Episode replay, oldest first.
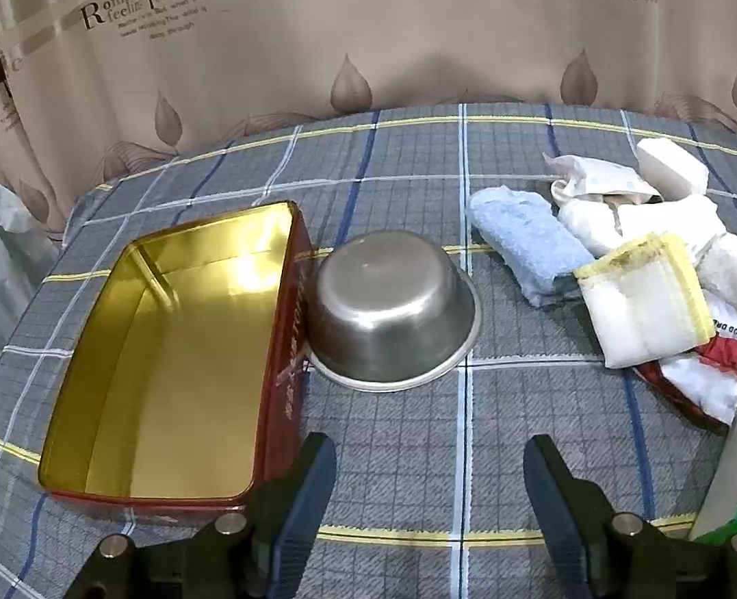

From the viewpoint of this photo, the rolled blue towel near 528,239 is 27 centimeters away.
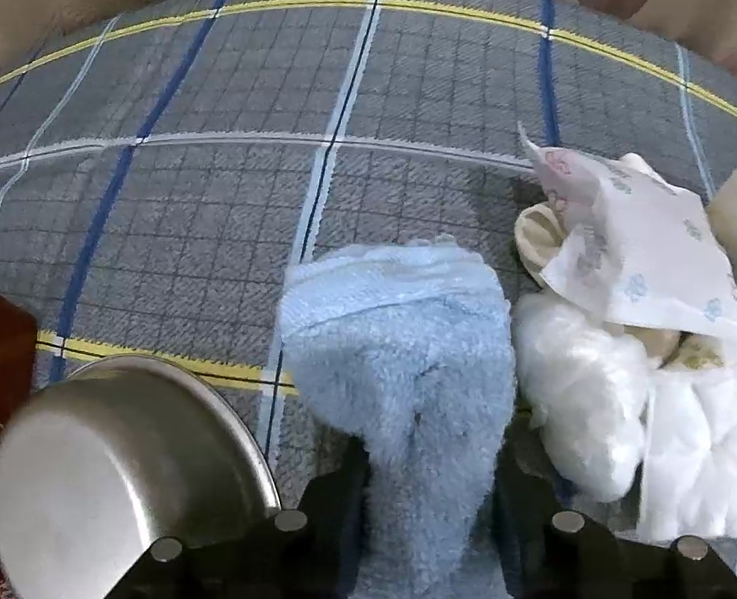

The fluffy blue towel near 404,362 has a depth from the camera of 11 centimeters.
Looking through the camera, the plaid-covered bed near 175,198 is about 17 centimeters away.
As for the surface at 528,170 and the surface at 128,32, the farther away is the surface at 128,32.
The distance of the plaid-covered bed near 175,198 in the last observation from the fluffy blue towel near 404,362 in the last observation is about 13 centimeters.
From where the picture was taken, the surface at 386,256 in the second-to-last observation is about 27 centimeters away.
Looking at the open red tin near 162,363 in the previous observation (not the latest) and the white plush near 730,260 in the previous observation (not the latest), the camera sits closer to the white plush.
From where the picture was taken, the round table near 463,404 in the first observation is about 24 centimeters away.
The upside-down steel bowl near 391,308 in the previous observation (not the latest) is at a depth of 24 centimeters.
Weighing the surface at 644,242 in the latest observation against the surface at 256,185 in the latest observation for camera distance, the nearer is the surface at 644,242 in the latest observation.
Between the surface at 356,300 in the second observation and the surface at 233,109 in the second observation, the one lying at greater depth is the surface at 233,109 in the second observation.
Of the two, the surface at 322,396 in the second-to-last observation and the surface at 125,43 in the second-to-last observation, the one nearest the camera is the surface at 322,396 in the second-to-last observation.
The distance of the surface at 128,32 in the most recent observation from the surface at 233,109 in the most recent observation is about 15 centimeters.
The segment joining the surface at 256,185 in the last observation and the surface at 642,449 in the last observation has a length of 18 centimeters.
